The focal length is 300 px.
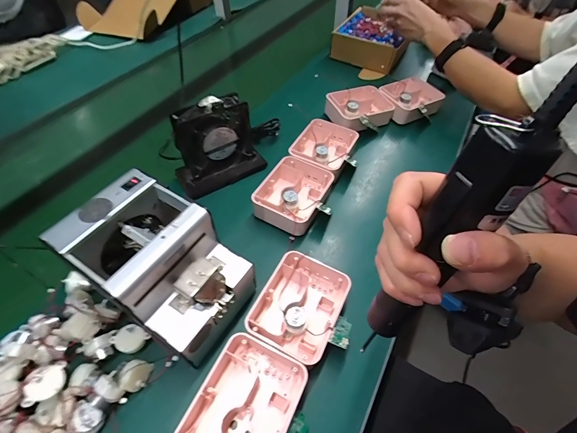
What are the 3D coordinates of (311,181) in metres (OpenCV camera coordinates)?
(0.043, -0.065, 0.554)

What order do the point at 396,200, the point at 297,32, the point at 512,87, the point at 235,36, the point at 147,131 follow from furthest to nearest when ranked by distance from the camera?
the point at 235,36 > the point at 297,32 > the point at 147,131 > the point at 512,87 > the point at 396,200

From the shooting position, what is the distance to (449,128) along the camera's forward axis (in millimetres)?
664

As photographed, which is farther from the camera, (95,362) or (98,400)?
(95,362)

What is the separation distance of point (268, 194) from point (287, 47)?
0.743 meters

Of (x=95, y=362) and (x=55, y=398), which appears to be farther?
(x=95, y=362)

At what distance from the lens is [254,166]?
0.567 meters

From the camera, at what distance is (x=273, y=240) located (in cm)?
50.2

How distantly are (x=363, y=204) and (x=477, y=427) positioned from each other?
35.2cm

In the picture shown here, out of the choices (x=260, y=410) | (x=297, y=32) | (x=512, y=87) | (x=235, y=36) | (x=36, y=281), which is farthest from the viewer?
(x=235, y=36)

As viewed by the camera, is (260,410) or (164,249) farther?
(260,410)

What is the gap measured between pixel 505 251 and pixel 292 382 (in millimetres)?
291

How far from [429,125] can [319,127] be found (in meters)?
0.269

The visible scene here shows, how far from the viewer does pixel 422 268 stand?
0.190m

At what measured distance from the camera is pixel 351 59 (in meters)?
0.825

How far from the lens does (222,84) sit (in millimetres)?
1281

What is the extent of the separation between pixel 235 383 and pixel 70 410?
177 mm

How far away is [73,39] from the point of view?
0.914 meters

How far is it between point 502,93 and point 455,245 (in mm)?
573

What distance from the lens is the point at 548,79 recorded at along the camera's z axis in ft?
1.650

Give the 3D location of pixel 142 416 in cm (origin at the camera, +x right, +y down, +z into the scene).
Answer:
(-16.7, 23.0, 34.8)

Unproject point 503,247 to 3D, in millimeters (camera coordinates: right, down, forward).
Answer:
(114, 17, 160)

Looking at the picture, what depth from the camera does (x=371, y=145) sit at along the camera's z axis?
2.078ft
